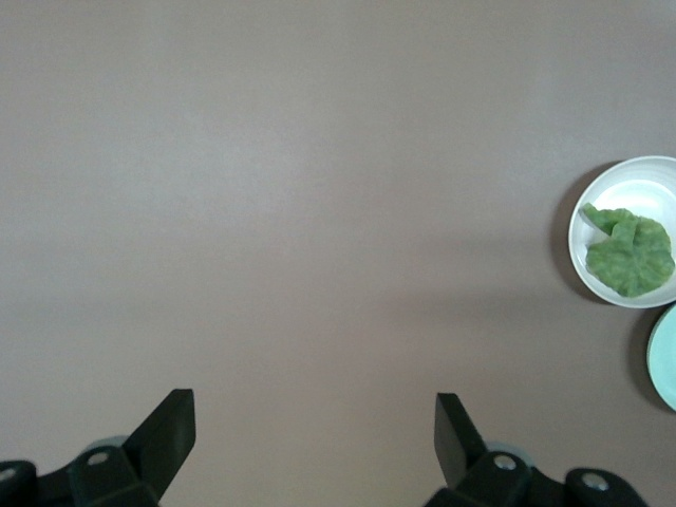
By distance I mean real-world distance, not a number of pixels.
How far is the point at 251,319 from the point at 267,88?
0.32m

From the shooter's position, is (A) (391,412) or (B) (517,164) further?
(A) (391,412)

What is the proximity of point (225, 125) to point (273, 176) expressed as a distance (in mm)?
95

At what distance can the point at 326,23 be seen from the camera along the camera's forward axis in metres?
0.53

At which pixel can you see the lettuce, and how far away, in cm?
(633, 255), 54.0 cm

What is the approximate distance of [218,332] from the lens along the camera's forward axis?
601 mm

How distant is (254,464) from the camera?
0.63 m

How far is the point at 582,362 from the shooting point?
583mm

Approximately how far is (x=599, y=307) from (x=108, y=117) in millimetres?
736

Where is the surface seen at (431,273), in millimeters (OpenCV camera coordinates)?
(126, 21, 574)

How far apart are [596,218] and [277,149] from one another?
17.20 inches

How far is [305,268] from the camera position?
1.907ft

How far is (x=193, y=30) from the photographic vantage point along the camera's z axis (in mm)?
543

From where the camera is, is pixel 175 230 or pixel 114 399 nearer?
pixel 175 230

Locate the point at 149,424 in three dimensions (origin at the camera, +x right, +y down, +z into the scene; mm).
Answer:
(-58, 50, 123)

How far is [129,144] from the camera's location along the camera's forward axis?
1.861ft

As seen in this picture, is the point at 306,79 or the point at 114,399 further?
the point at 114,399

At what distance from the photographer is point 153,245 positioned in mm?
586
